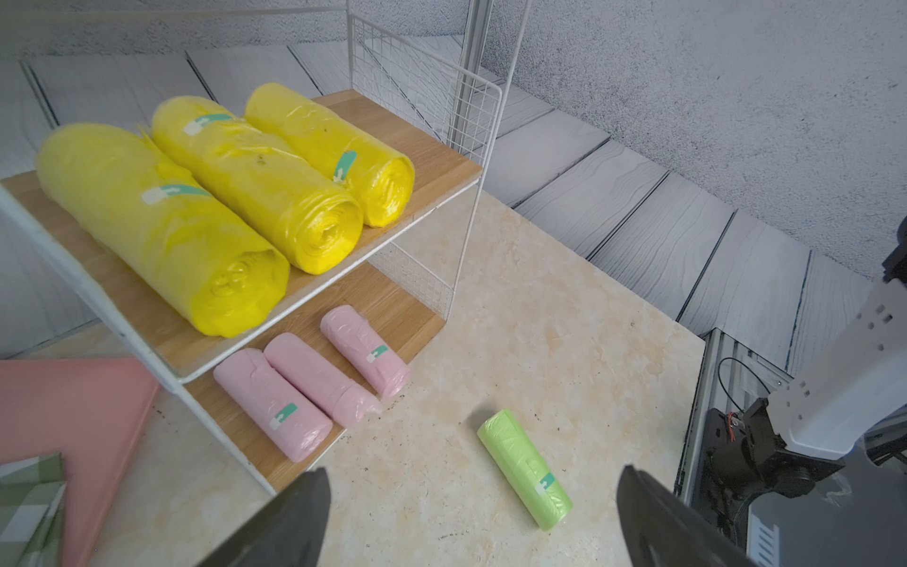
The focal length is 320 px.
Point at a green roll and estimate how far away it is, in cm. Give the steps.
Position in the image: (521, 463)
Edges: (508, 481), (542, 458)
Span in pixels = √((542 − 508)² + (481 − 458)²) = 41 px
Real span ≈ 4.8 cm
Distance = focal length × real span ÷ span in pixels = 320 × 4.8 ÷ 41 = 37.5 cm
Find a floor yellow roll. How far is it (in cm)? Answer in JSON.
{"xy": [130, 195], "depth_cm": 15.6}
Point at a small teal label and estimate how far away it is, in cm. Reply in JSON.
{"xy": [347, 158], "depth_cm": 21.6}
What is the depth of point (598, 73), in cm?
57.6
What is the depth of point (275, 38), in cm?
40.6
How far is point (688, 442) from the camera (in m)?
0.490
